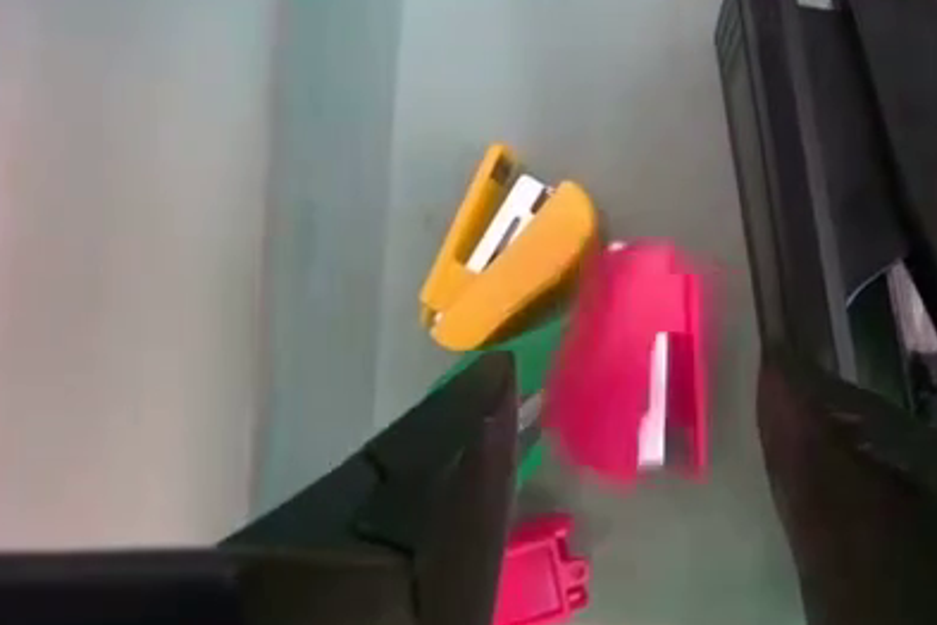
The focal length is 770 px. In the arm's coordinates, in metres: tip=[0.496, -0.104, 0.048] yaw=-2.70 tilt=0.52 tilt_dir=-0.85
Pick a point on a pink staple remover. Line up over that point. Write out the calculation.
Pink staple remover: pixel (637, 390)
Where the gripper would land: (651, 375)
Error right in the image: about -0.003 m
Error up in the image: about -0.002 m
Image right, in the arm's axes = (cos(yaw), sin(yaw)) = (cos(-2.70), sin(-2.70)) = (-0.904, -0.427)
Image up, in the arm's axes = (-sin(yaw), cos(yaw)) = (0.427, -0.904)
Move = error right * image right + error up * image up = -0.003 * (-0.904, -0.427) + (-0.002) * (0.427, -0.904) = (0.002, 0.003) m
Target = tip + move = (0.496, -0.104) + (0.002, 0.003) = (0.498, -0.101) m
Length of the move = sqrt(0.002^2 + 0.003^2) = 0.004 m
Lined up to begin with (within 0.02 m)? 0.004 < 0.02, so yes
